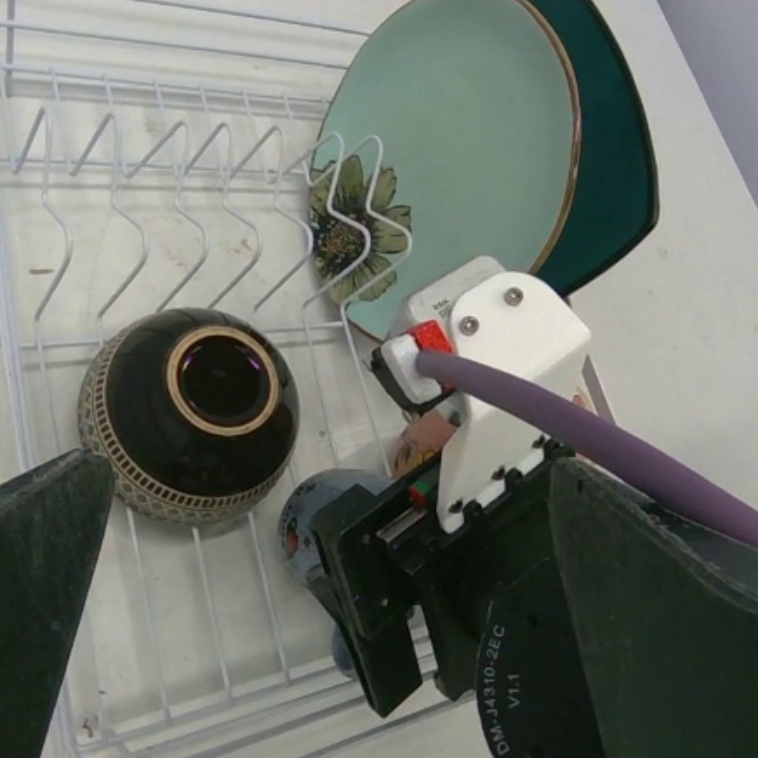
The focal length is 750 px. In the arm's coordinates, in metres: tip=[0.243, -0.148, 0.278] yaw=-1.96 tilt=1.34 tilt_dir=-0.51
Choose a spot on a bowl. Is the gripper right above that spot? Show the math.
Bowl: at (190, 402)
Where the gripper would land: (95, 617)
Error right in the picture ≈ 0.013 m
Error up in the picture ≈ 0.083 m
Picture right, in the arm's axes = (cos(yaw), sin(yaw)) = (cos(-1.96), sin(-1.96)) = (-0.379, -0.925)
Picture up, in the arm's axes = (-sin(yaw), cos(yaw)) = (0.925, -0.379)
Move = error right × picture right + error up × picture up = 0.013 × (-0.379, -0.925) + 0.083 × (0.925, -0.379) = (0.072, -0.043) m
Goal = tip + move = (0.243, -0.148) + (0.072, -0.043) = (0.315, -0.191) m
Distance to move = √(0.072² + (-0.043)²) = 0.084 m
Lined up (within 0.02 m)? 0.084 ≥ 0.02, so no
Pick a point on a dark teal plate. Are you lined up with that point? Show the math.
Dark teal plate: at (614, 202)
Where the gripper would land: (95, 617)
Error right in the picture ≈ 0.194 m
Error up in the picture ≈ 0.194 m
Picture right, in the arm's axes = (cos(yaw), sin(yaw)) = (cos(-1.96), sin(-1.96)) = (-0.379, -0.925)
Picture up, in the arm's axes = (-sin(yaw), cos(yaw)) = (0.925, -0.379)
Move = error right × picture right + error up × picture up = 0.194 × (-0.379, -0.925) + 0.194 × (0.925, -0.379) = (0.106, -0.253) m
Goal = tip + move = (0.243, -0.148) + (0.106, -0.253) = (0.349, -0.401) m
Distance to move = √(0.106² + (-0.253)²) = 0.274 m
Lined up (within 0.02 m)? 0.274 ≥ 0.02, so no
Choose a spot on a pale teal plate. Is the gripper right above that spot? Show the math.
Pale teal plate: at (461, 80)
Where the gripper would land: (95, 617)
Error right in the picture ≈ 0.127 m
Error up in the picture ≈ 0.271 m
Picture right, in the arm's axes = (cos(yaw), sin(yaw)) = (cos(-1.96), sin(-1.96)) = (-0.379, -0.925)
Picture up, in the arm's axes = (-sin(yaw), cos(yaw)) = (0.925, -0.379)
Move = error right × picture right + error up × picture up = 0.127 × (-0.379, -0.925) + 0.271 × (0.925, -0.379) = (0.203, -0.220) m
Goal = tip + move = (0.243, -0.148) + (0.203, -0.220) = (0.446, -0.368) m
Distance to move = √(0.203² + (-0.220)²) = 0.299 m
Lined up (within 0.02 m)? 0.299 ≥ 0.02, so no
